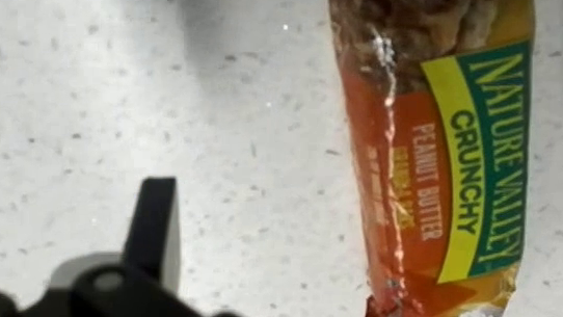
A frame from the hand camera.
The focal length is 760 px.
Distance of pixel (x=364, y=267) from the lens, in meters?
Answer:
Approx. 0.234m.
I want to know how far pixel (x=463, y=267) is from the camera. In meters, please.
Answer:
Approx. 0.200m.
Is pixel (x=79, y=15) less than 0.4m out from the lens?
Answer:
Yes.
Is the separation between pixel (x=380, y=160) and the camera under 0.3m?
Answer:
Yes.
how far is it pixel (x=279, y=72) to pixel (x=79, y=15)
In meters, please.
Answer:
Approx. 0.052m.
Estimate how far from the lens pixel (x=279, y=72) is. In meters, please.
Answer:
Approx. 0.195m.
